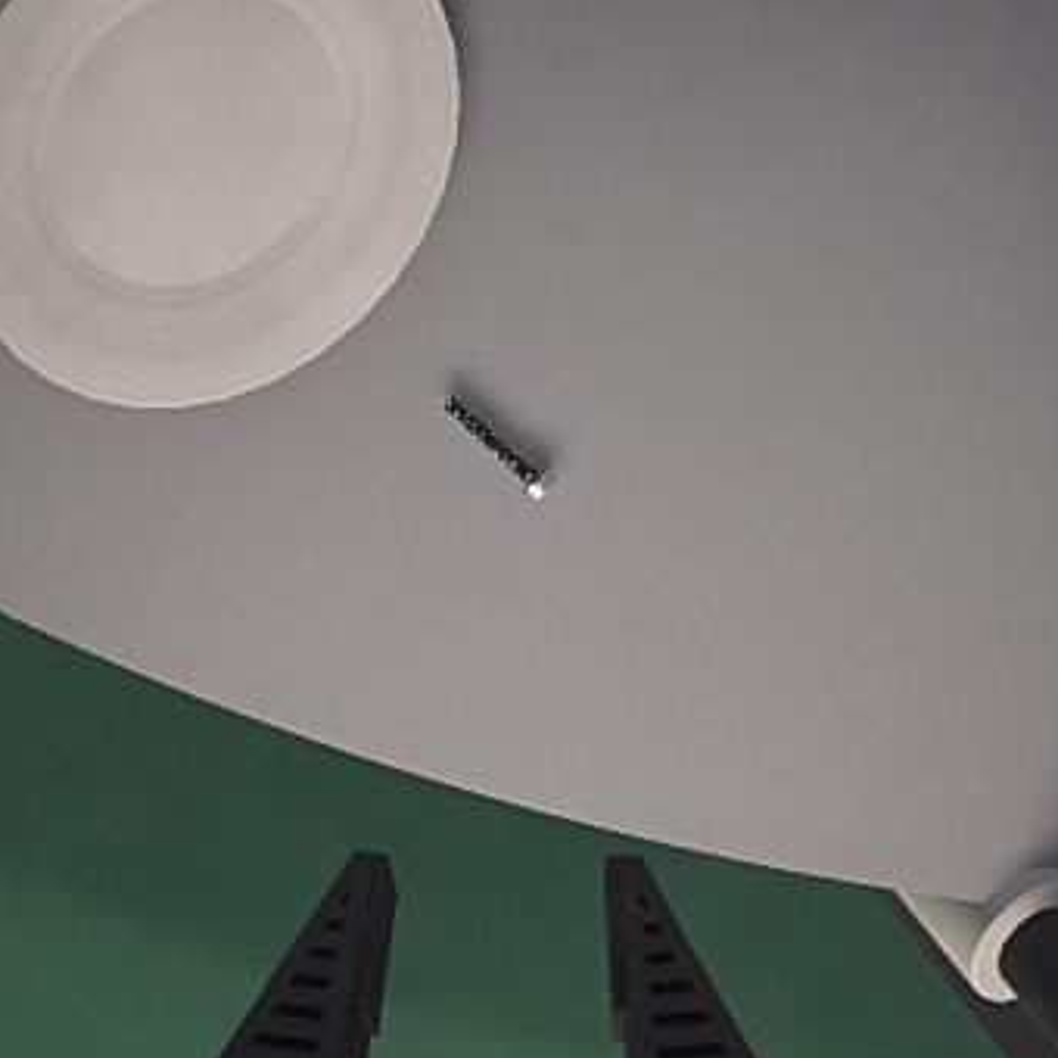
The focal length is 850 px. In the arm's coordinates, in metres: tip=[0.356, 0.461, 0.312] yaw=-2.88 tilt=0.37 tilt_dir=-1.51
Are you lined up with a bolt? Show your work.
Bolt: pixel (502, 452)
Spot straight below the gripper: (490, 561)
Gap right in the image: about 0.007 m
Gap up in the image: about 0.048 m
Image right, in the arm's axes = (cos(yaw), sin(yaw)) = (cos(-2.88), sin(-2.88)) = (-0.966, -0.259)
Image up, in the arm's axes = (-sin(yaw), cos(yaw)) = (0.259, -0.966)
Move = gap right * image right + gap up * image up = 0.007 * (-0.966, -0.259) + 0.048 * (0.259, -0.966) = (0.006, -0.048) m
Goal = tip + move = (0.356, 0.461) + (0.006, -0.048) = (0.362, 0.413) m
Distance to move = sqrt(0.006^2 + (-0.048)^2) = 0.048 m
Lined up (within 0.02 m)? 0.048 >= 0.02, so no
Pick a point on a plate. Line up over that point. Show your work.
Plate: pixel (200, 144)
Spot straight below the gripper: (490, 561)
Gap right in the image: about -0.127 m
Gap up in the image: about 0.185 m
Image right, in the arm's axes = (cos(yaw), sin(yaw)) = (cos(-2.88), sin(-2.88)) = (-0.966, -0.259)
Image up, in the arm's axes = (-sin(yaw), cos(yaw)) = (0.259, -0.966)
Move = gap right * image right + gap up * image up = -0.127 * (-0.966, -0.259) + 0.185 * (0.259, -0.966) = (0.171, -0.146) m
Goal = tip + move = (0.356, 0.461) + (0.171, -0.146) = (0.527, 0.315) m
Distance to move = sqrt(0.171^2 + (-0.146)^2) = 0.225 m
Lined up before moving (within 0.02 m)? 0.225 >= 0.02, so no
